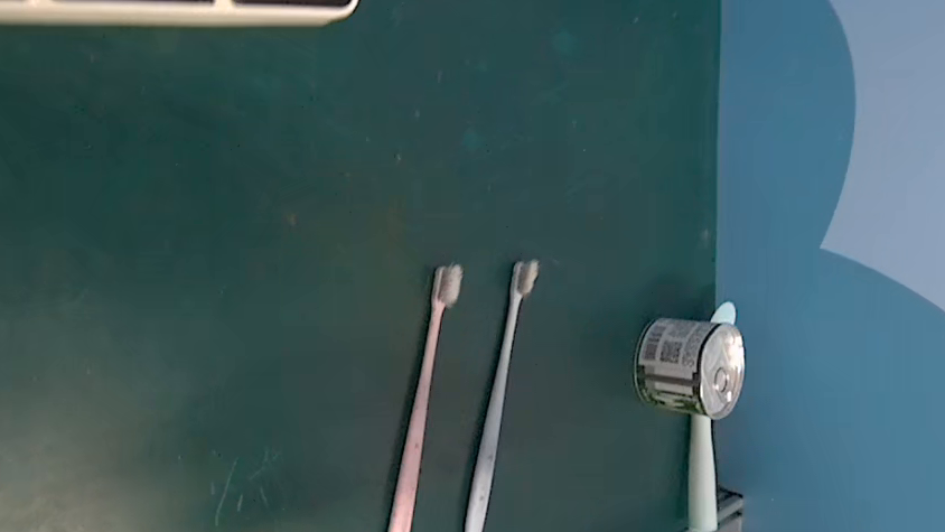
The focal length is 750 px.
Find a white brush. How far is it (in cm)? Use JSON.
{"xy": [494, 406], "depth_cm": 51.0}
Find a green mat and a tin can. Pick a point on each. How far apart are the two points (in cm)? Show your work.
Green mat: pixel (5, 266), depth ≈ 30.3 cm
Tin can: pixel (693, 364), depth ≈ 59.8 cm
Difference in the image plane ≈ 36.6 cm
Depth difference = 59.8 − 30.3 = 29.5 cm
Distance = √(difference in the image plane² + depth difference²) = √(36.6² + 29.5²) = 47.0 cm
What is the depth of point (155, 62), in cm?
33.7
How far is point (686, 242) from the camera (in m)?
0.678
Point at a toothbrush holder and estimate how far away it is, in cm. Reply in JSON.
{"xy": [72, 6], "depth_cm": 29.7}
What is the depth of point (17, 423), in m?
0.311
